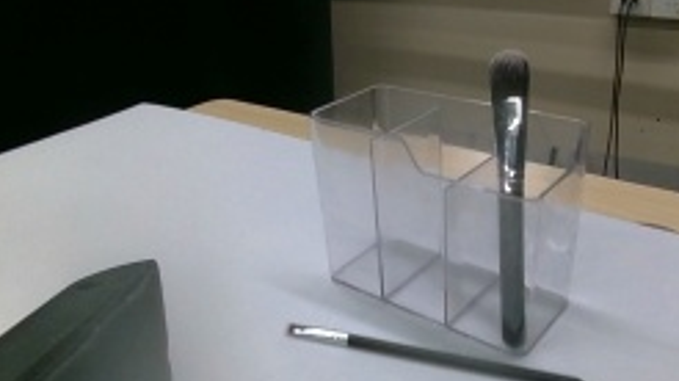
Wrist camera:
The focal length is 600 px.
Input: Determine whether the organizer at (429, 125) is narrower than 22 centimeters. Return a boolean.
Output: True
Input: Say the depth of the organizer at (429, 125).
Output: ~31.5 centimeters
